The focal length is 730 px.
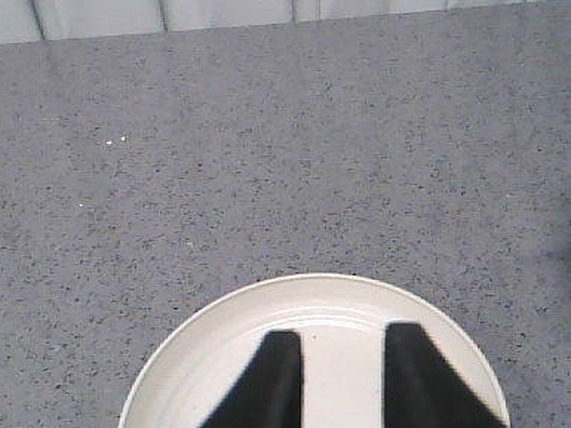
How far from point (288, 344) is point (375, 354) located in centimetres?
32.4

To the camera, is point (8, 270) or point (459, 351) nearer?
point (459, 351)

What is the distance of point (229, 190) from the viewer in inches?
21.82

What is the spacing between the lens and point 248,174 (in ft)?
1.864

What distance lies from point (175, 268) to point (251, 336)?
0.301 feet

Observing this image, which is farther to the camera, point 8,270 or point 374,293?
point 8,270

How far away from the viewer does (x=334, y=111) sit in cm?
62.1

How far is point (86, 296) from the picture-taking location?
1.604ft

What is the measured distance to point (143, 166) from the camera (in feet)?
1.918

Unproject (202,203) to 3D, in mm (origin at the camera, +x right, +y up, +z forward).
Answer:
(-61, 8, 546)

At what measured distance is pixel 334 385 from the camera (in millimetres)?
412

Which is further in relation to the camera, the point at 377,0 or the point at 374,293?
the point at 377,0

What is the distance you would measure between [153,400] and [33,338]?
0.110m

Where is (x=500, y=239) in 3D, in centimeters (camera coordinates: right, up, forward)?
(14.7, -1.8, 49.6)

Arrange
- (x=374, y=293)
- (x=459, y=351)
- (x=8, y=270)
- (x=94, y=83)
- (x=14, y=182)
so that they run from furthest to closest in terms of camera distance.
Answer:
(x=94, y=83) → (x=14, y=182) → (x=8, y=270) → (x=374, y=293) → (x=459, y=351)

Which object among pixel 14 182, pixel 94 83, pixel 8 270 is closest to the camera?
pixel 8 270

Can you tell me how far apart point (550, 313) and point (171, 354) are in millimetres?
228

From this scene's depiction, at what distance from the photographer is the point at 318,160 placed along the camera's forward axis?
57.3cm

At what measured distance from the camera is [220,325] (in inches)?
17.07

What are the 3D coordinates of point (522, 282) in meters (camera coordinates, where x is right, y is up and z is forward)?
(0.152, -0.044, 0.466)

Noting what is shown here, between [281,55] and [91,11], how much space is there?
19.0 centimetres

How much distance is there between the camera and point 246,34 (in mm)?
727

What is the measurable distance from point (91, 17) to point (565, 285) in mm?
511
